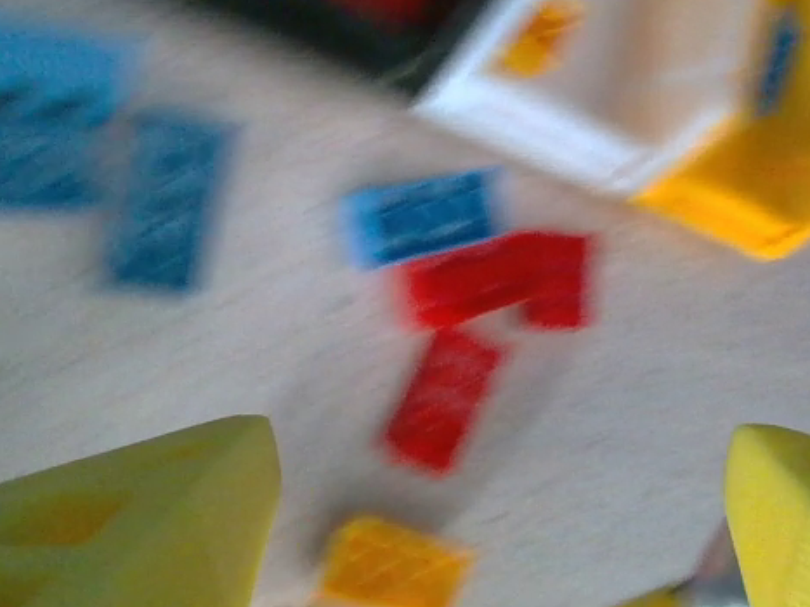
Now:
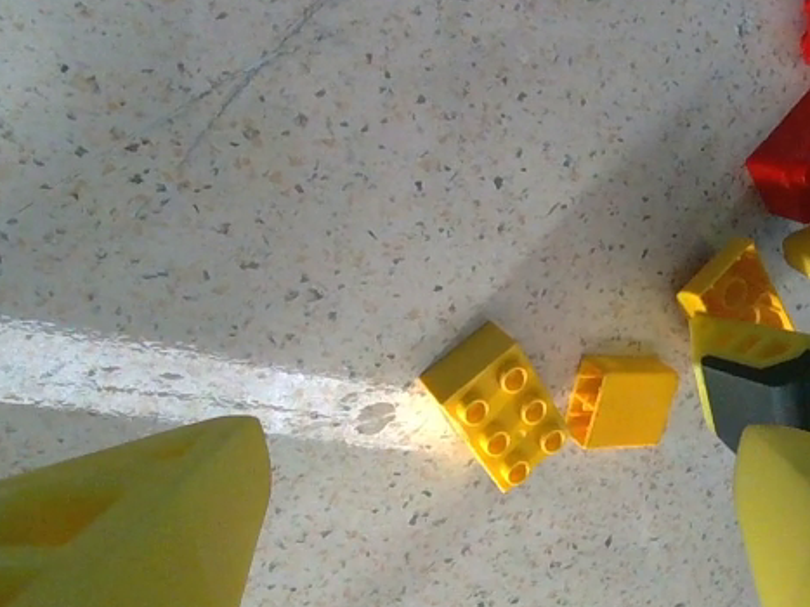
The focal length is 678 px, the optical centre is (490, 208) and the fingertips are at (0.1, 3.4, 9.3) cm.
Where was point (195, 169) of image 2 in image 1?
out of view
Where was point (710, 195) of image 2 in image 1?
[343, 453]
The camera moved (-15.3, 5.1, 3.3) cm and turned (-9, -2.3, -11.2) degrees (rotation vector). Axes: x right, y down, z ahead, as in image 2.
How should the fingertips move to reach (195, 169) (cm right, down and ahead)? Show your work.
Match in image 1: out of view, so can't triangulate
Depth ≈ 17.9 cm
Right of the camera = (x − centre x) × depth ÷ focal length = (195 − 490) × 17.9 ÷ 678 = -7.8 cm
Down from the camera = (y − centre y) × depth ÷ focal length = (169 − 208) × 17.9 ÷ 678 = -1.0 cm
Offset = (right, down, depth) − fingertips = (-7.8, -1.0, 17.9) − (0.1, 3.4, 9.3) = (-7.9, -4.4, 8.6) cm
Would closing now pinch that exact spot? no
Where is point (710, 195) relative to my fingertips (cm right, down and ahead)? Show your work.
Match in image 1: (343, 453)
Lens distortion: small
Corrected for the turn = (343, 453) rotated by (9, 2.3, 11.2) degrees = (344, 309)
Shift in x = 344 − 710 = -366 px
Pixels from centre = 344 − 490 = -146 px
Depth = (focal length × move right − pixels from centre × move ahead) ÷ shift = (678 × (-15.3) − (-146) × 3.3) ÷ (-366) = (-10373.4 − (-481.8)) ÷ (-366) = -9891.6 ÷ (-366) = 27.0 cm
Right of the camera = (x − centre x) × depth ÷ focal length = (710 − 490) × 27.0 ÷ 678 = 8.8 cm
Down from the camera = (y − centre y) × depth ÷ focal length = (195 − 208) × 27.0 ÷ 678 = -0.5 cm
Offset = (right, down, depth) − fingertips = (8.8, -0.5, 27.0) − (0.1, 3.4, 9.3) = (8.7, -3.9, 17.7) cm
Would closing now pinch that exact spot? no
